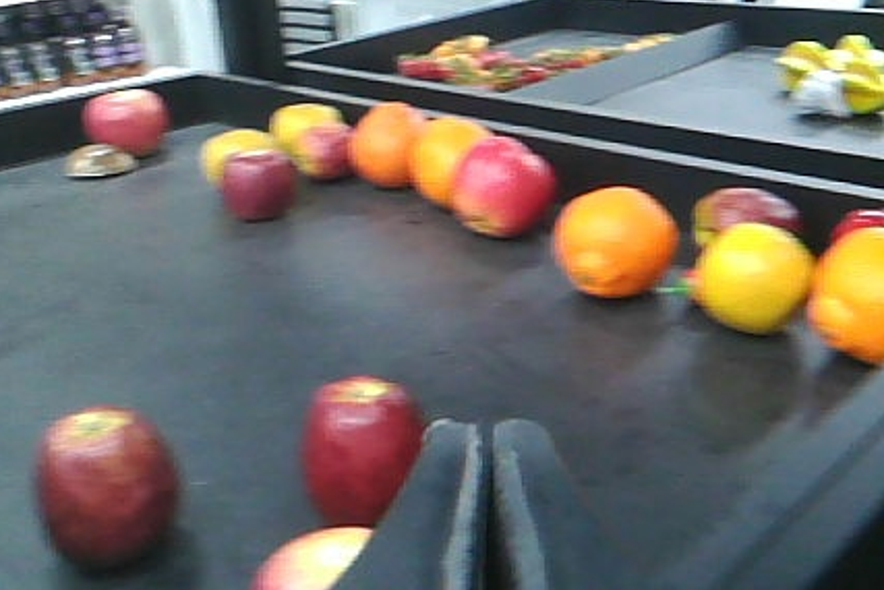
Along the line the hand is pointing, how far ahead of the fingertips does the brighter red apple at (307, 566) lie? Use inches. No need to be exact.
about 10 in
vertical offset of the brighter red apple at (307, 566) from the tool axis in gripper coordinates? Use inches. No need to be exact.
down: 8 in
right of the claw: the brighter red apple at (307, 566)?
no
